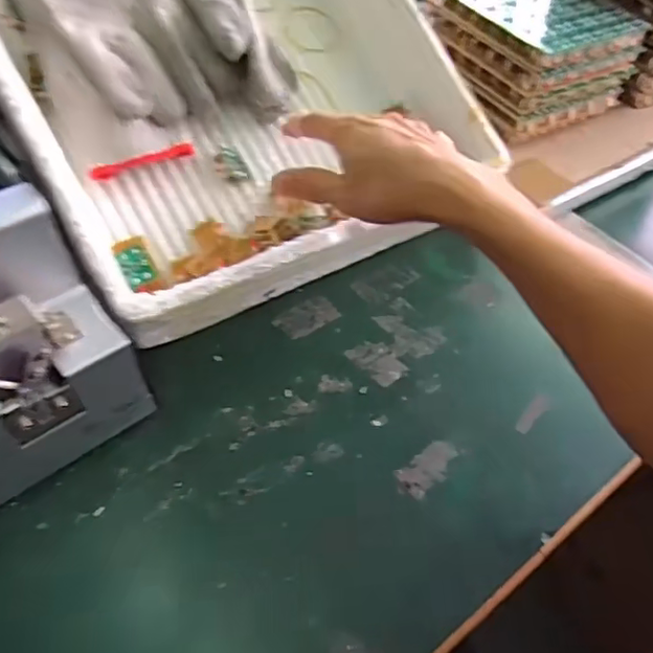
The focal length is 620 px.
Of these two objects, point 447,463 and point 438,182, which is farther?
point 447,463

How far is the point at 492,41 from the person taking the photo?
565mm

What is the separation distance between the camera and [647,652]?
825 mm

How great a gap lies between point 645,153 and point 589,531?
0.57 meters

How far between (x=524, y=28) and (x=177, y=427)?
449 millimetres

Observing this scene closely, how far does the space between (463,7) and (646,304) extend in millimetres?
415

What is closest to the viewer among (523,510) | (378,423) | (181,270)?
(523,510)

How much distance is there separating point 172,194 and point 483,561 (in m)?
0.35

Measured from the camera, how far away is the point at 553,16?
1.868 feet

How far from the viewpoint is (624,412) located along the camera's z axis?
303 millimetres

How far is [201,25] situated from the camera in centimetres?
49.7

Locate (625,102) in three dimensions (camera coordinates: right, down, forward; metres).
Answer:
(0.332, -0.250, 0.664)

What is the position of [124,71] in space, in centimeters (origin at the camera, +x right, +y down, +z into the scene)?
(-14.5, -18.5, 47.9)

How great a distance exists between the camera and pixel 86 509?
39.6 centimetres

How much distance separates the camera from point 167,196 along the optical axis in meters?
0.50

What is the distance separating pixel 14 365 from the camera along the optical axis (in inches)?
14.05

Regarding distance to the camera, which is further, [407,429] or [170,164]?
[170,164]

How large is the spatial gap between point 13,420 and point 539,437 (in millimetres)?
323

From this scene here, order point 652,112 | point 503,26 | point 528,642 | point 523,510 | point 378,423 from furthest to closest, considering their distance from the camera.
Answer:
1. point 528,642
2. point 652,112
3. point 503,26
4. point 378,423
5. point 523,510

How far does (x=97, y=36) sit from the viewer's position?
47.5 centimetres

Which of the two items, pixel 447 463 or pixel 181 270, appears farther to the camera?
pixel 181 270

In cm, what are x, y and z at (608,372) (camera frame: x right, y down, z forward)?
(14.5, 2.3, 30.5)

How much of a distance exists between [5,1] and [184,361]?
309 millimetres
